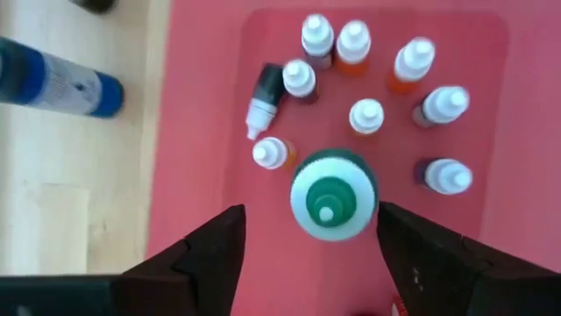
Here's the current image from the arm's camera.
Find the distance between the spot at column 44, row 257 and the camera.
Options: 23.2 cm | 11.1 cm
23.2 cm
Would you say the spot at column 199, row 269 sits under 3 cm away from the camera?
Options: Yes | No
No
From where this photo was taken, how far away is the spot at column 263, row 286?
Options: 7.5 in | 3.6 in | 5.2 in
7.5 in
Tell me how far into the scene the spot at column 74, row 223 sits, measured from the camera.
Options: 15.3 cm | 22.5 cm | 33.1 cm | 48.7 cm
22.5 cm
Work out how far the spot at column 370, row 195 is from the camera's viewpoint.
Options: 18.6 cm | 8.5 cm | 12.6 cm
8.5 cm
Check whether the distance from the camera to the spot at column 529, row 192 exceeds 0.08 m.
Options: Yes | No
Yes
